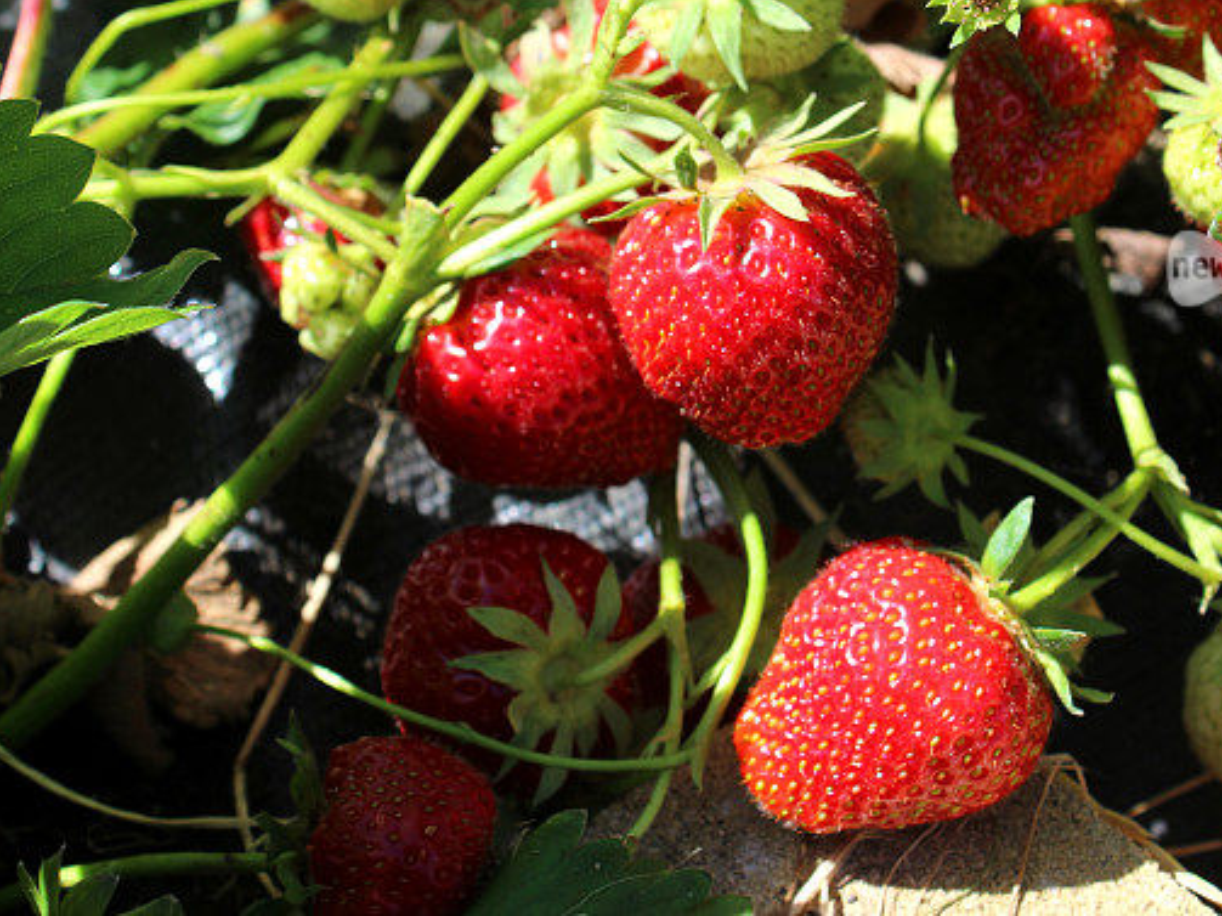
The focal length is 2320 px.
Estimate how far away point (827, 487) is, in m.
0.304
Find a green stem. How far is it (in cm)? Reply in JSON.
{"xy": [193, 538], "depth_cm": 25.3}
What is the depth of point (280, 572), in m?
0.297
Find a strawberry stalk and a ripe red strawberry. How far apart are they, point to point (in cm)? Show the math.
Strawberry stalk: at (438, 722), depth ≈ 24.9 cm
Ripe red strawberry: at (890, 698), depth ≈ 24.1 cm
Difference in the image plane ≈ 4.8 cm
Depth difference = 24.9 - 24.1 = 0.8 cm
Straight-line distance = √(difference in the image plane² + depth difference²) = √(4.8² + 0.8²) = 4.9 cm
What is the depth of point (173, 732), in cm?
28.3
